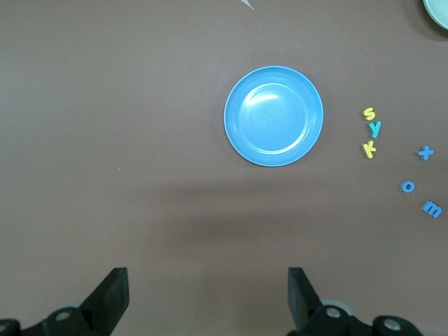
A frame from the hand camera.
Query: Planning a pinch grasp: is the blue plate at (273, 115) narrower than the 10 cm finger gap?
Result: No
